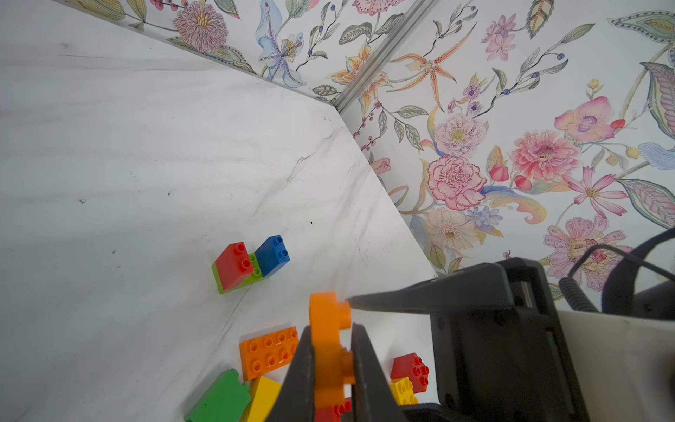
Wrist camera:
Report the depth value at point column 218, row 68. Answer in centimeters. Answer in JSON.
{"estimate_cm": 45.4}
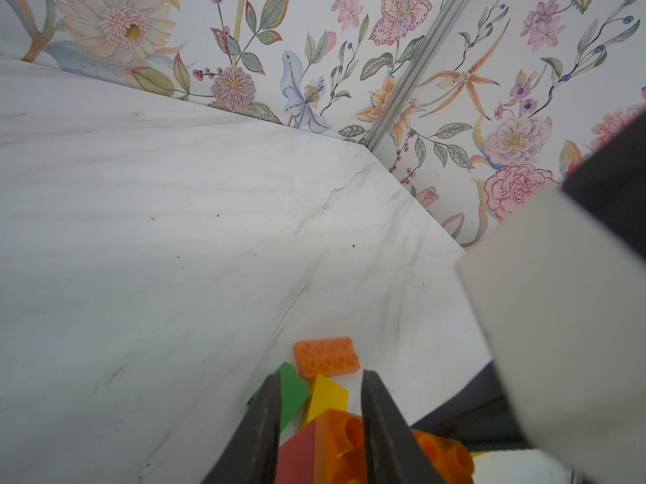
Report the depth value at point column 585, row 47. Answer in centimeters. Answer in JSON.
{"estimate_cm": 52.4}
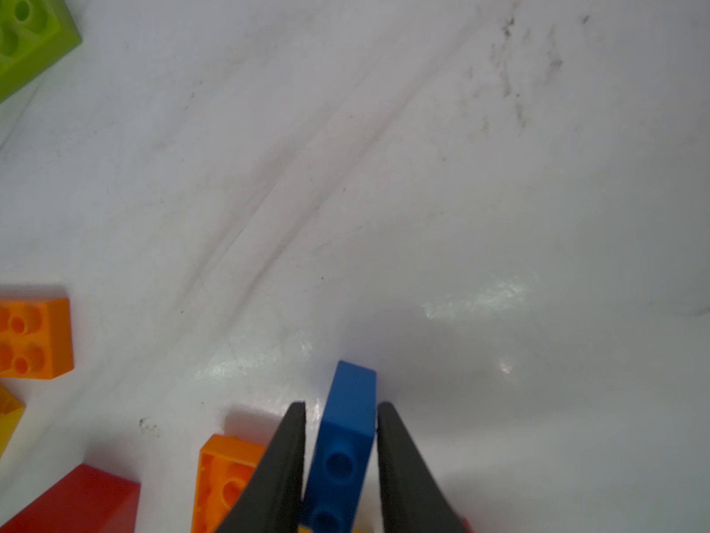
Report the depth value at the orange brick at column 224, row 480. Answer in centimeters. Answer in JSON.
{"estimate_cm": 11.9}
